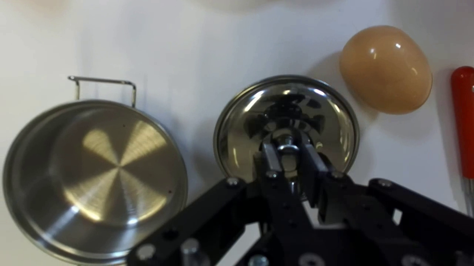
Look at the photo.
- the brown egg width, estimated: 59 millimetres
- distance camera to the brown egg: 157 millimetres
- the round silver lid depth from viewpoint: 174 millimetres
- measured depth of the silver pot: 154 millimetres
